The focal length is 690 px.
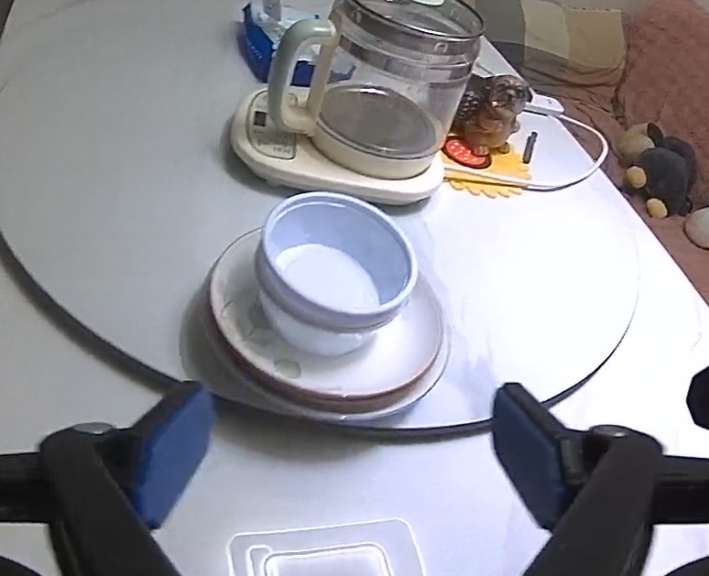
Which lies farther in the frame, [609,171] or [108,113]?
[609,171]

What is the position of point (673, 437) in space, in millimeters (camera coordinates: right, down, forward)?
(313, 151, 618)

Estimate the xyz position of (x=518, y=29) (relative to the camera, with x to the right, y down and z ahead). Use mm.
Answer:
(489, -761, 1912)

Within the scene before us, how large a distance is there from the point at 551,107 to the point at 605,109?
3.969 ft

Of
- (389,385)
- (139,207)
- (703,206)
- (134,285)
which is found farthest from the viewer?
(703,206)

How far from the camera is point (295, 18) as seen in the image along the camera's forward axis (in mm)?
929

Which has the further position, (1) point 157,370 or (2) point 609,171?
(2) point 609,171

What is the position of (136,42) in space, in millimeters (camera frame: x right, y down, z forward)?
(-299, -334, 873)

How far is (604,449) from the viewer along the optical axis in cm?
9.9

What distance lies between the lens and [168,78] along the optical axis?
0.816 meters

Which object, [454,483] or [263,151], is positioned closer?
[454,483]

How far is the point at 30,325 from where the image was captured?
1.711ft

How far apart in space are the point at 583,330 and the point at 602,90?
1.688 metres

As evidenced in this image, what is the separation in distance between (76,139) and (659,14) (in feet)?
6.712

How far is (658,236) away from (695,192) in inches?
12.84

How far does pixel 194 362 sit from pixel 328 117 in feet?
0.959

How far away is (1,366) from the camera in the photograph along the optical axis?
0.487 metres

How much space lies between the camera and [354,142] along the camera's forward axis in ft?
2.222

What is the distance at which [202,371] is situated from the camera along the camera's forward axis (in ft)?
1.694

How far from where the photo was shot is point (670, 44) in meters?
1.979

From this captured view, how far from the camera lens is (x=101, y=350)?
526 mm

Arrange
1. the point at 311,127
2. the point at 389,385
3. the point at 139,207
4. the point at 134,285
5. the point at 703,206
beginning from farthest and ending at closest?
the point at 703,206
the point at 311,127
the point at 139,207
the point at 134,285
the point at 389,385

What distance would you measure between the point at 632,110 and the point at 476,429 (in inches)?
71.31
